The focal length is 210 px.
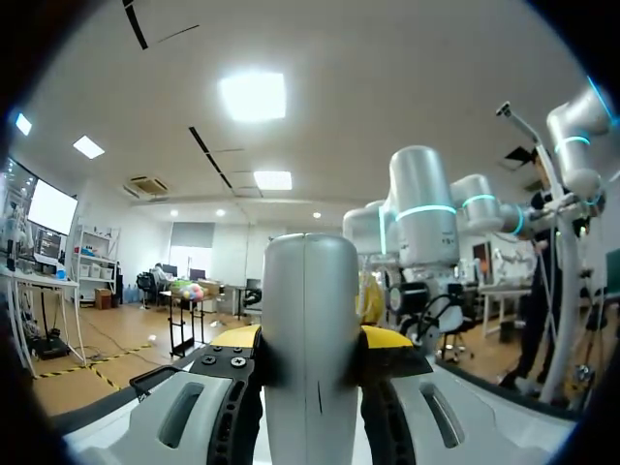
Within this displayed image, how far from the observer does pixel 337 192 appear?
12.514 ft

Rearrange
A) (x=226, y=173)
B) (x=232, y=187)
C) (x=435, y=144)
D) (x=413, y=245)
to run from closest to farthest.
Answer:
(x=413, y=245) → (x=435, y=144) → (x=226, y=173) → (x=232, y=187)

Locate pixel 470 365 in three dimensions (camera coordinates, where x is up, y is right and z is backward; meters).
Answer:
(-1.356, 1.672, -1.411)

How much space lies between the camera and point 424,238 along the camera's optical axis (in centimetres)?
24.5

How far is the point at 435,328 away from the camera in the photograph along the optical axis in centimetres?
21.1

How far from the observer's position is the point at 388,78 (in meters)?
1.337

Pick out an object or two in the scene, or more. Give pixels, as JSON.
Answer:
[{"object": "probe", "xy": [310, 292]}]

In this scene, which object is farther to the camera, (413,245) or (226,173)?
(226,173)

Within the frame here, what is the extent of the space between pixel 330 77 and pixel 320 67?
156mm

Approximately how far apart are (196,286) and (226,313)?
9.781 ft

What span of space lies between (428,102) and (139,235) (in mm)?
6155

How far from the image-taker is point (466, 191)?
51.6cm

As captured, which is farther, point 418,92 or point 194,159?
point 194,159

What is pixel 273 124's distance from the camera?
2.036 meters

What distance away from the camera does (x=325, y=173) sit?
3.166m

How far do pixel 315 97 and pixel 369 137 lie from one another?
89.0 centimetres

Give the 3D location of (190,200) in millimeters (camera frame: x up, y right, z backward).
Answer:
(873, -2729, -3846)

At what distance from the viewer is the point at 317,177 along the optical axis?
3296 mm
